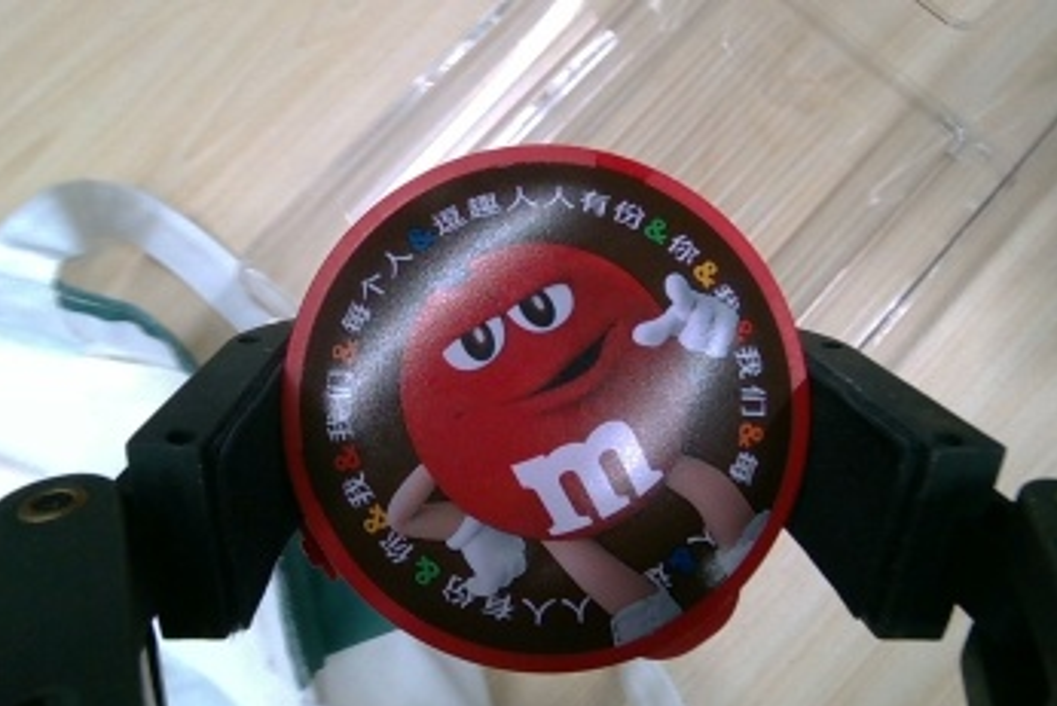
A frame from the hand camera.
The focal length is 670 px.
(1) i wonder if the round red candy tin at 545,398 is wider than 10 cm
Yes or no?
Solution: no
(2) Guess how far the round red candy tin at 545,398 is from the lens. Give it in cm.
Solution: approx. 7.8 cm
